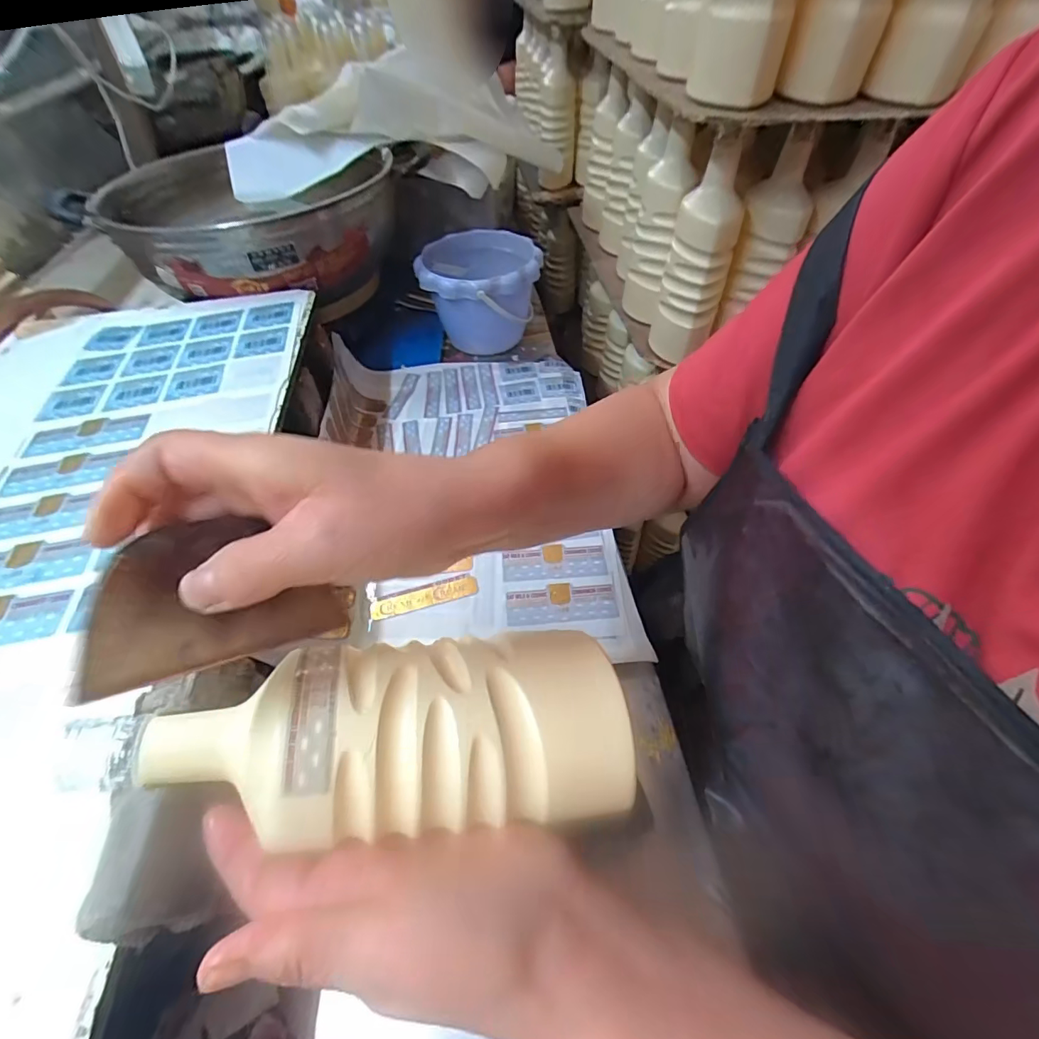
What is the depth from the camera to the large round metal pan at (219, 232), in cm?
58.9
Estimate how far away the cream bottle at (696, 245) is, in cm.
56.9
